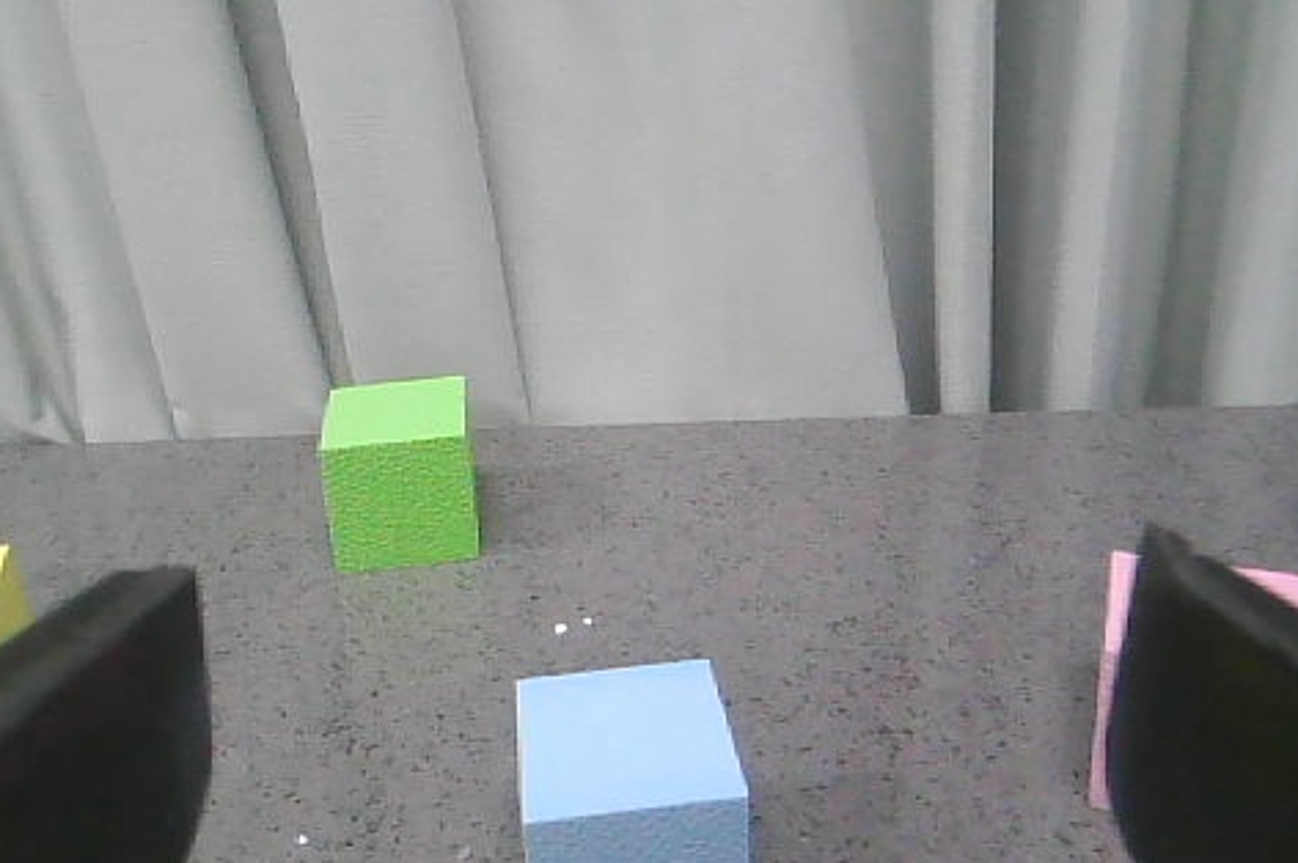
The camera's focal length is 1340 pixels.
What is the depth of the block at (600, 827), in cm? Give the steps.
Actual size ≈ 5.8 cm
Edge pixels: (523, 835), (745, 814)
Size in the image = √((745 - 523)² + (835 - 814)²) = 223 px
Depth = focal length · actual size / size in the image = 1340 · 5.8 / 223 = 34.9 cm
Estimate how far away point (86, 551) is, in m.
0.61
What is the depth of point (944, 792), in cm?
43.8
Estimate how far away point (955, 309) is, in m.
0.69
